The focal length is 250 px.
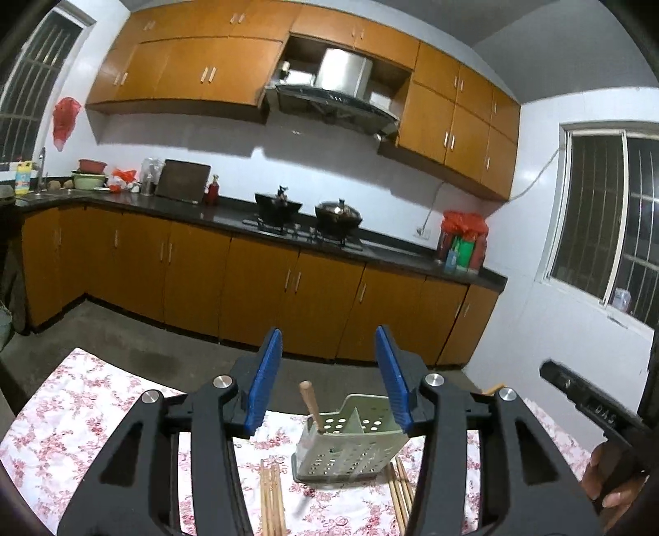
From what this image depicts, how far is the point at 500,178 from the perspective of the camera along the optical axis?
1.645 meters

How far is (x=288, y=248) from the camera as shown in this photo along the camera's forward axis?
1358mm

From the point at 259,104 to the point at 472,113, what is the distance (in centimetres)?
155.7

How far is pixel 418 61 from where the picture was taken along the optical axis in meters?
1.311

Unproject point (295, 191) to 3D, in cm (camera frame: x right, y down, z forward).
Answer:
(-24.8, -57.0, 182.7)

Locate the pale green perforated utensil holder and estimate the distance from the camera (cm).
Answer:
[349,450], 24.5 cm

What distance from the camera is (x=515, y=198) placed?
1634 millimetres

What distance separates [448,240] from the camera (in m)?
1.962

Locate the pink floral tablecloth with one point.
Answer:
(62, 433)

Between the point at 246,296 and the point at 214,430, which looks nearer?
the point at 214,430

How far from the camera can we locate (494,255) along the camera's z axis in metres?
1.825

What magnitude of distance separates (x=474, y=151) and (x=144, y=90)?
247.6cm

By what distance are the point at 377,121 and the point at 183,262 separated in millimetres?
1483

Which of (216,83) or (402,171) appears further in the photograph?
(402,171)

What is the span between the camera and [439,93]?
1402 mm

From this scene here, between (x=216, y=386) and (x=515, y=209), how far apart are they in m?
2.273

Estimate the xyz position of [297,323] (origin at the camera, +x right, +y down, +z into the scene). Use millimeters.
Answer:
(-187, 336, 1494)

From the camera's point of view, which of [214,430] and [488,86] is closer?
[214,430]

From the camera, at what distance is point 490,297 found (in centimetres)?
166.3
